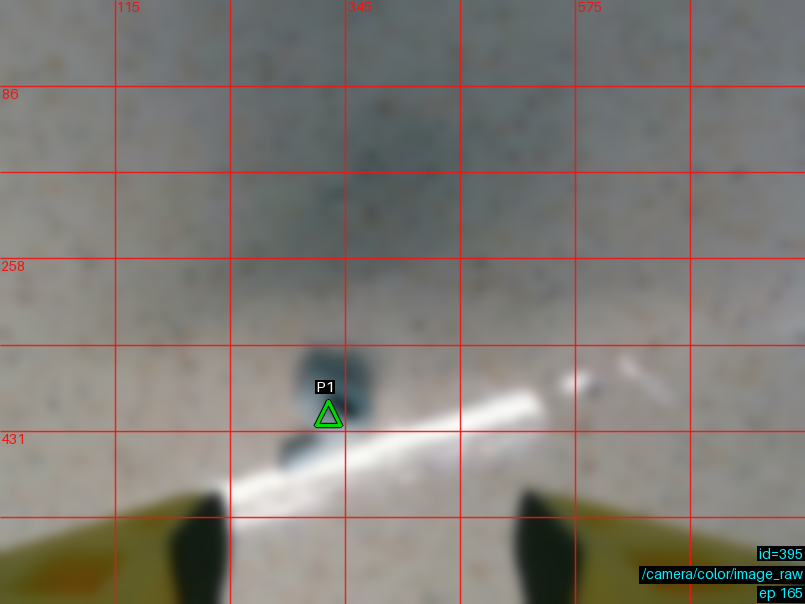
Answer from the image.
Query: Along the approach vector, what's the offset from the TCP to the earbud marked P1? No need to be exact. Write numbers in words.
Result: four centimetres
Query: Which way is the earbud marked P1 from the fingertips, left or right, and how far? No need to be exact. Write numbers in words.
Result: left one centimetre
